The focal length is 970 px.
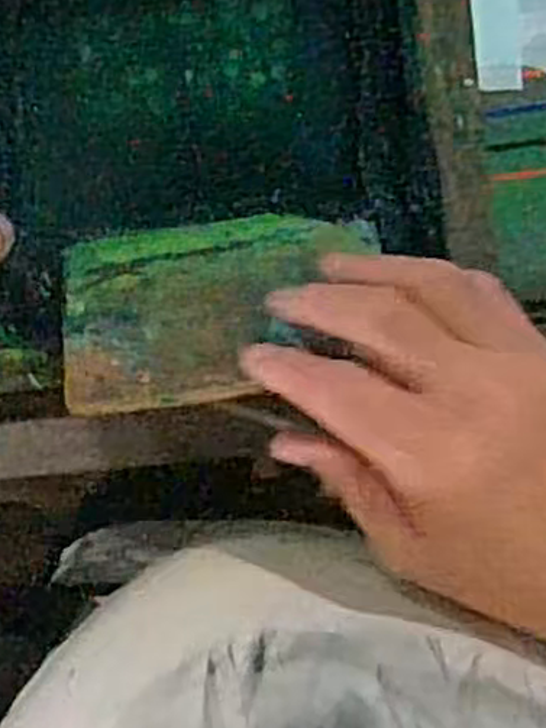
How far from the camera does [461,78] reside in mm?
423

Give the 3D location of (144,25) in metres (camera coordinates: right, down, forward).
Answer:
(-0.061, -0.160, 0.448)

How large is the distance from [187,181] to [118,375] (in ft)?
0.363

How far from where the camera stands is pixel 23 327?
442mm

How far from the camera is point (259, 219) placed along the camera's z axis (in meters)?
0.461

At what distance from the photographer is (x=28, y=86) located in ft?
1.443

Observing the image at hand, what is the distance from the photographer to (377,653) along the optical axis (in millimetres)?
344

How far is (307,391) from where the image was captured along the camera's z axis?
362mm

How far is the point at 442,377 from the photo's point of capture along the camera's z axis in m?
0.342

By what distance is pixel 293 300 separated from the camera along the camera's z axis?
1.243 ft

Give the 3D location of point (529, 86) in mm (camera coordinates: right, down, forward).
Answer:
(118, -132, 475)

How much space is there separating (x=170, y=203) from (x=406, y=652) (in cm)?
23.2

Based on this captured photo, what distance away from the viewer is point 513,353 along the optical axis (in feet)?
1.177

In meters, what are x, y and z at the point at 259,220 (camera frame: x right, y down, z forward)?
(-0.007, -0.068, 0.460)

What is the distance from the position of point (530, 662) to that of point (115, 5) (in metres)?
0.328

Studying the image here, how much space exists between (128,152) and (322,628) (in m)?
0.238
